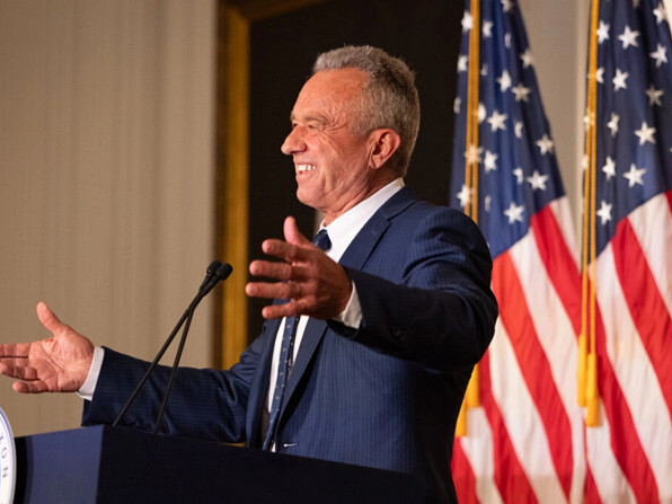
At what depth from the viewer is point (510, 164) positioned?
28.2 feet

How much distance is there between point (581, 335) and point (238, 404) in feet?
8.78

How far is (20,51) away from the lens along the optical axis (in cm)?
1201

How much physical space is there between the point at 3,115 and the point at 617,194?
4981 mm

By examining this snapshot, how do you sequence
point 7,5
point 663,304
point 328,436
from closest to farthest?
point 328,436 < point 663,304 < point 7,5

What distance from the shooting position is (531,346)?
8145 mm

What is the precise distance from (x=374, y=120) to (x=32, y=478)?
2.27 metres

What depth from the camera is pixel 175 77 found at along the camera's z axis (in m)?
11.2

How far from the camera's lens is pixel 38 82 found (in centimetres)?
1192

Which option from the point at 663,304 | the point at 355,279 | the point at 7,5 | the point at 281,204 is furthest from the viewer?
the point at 7,5

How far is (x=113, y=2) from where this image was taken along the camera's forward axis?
11.8m

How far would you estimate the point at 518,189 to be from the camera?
8520mm

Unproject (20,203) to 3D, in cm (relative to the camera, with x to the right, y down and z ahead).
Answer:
(-173, -27, 1174)

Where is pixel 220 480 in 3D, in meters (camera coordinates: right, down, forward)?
(-0.18, 0.36, 3.34)

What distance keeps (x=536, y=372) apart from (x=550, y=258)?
49 centimetres

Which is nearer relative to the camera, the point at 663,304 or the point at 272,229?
the point at 663,304

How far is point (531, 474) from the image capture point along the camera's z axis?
8.00m

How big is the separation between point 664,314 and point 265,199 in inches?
125

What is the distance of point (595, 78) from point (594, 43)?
0.53ft

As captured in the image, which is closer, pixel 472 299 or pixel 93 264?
pixel 472 299

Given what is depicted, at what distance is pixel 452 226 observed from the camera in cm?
460

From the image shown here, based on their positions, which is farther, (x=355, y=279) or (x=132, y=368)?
(x=132, y=368)

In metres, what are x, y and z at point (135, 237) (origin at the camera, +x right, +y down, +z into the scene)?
(-1.05, -0.08, 11.18)
